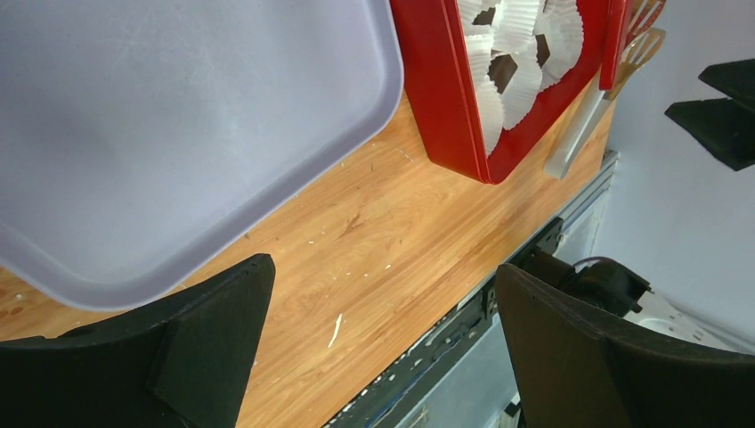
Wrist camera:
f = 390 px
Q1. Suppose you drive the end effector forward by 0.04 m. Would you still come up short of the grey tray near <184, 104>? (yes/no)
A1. yes

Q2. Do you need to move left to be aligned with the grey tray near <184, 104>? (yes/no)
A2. yes

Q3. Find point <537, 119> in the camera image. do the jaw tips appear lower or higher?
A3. lower

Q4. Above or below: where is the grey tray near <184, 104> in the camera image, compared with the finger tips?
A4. above

